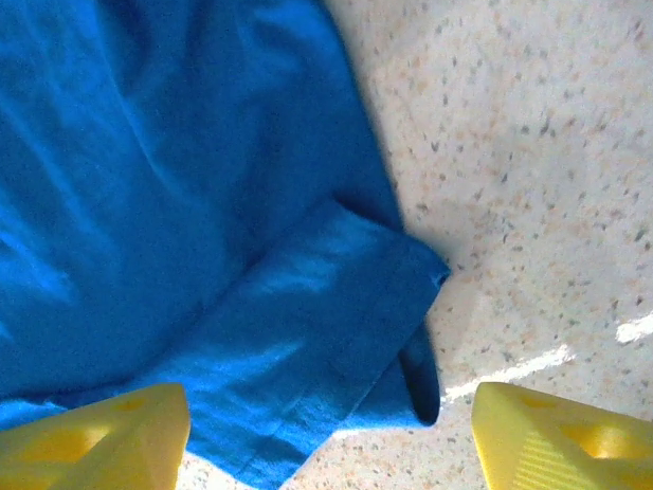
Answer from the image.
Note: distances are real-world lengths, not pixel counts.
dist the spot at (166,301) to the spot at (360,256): 119 millimetres.
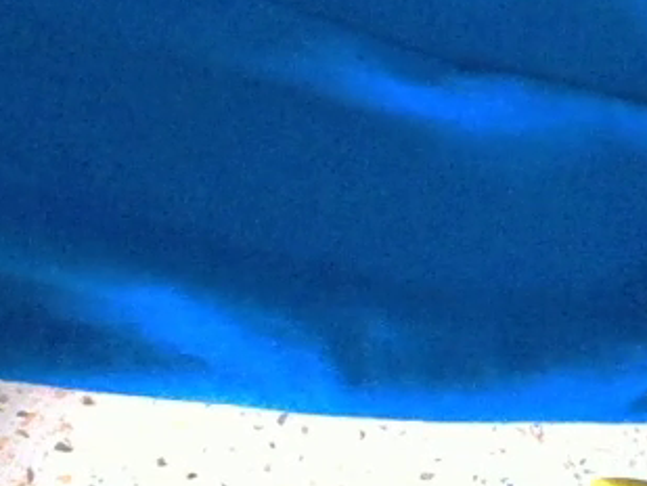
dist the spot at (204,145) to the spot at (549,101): 100 millimetres.
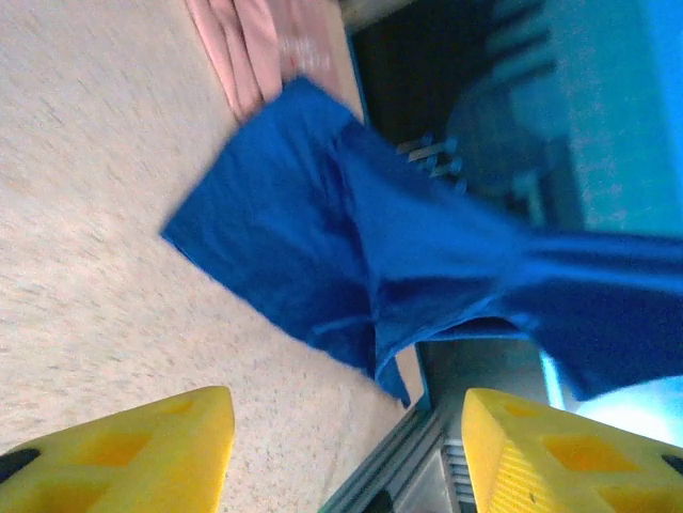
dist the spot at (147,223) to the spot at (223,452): 319 millimetres.
